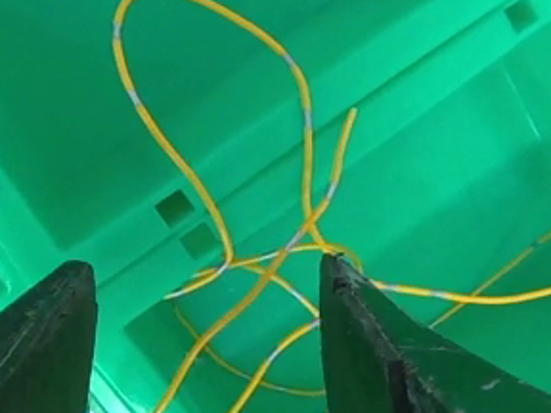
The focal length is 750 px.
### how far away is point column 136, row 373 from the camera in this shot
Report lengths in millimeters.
roughly 165 mm

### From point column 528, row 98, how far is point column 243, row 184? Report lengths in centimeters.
roughly 13.4 cm

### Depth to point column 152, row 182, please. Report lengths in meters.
roughly 0.162 m

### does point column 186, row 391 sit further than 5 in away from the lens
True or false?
true

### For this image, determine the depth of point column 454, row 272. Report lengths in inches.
roughly 10.7 in

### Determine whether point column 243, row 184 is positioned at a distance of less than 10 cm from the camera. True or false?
false

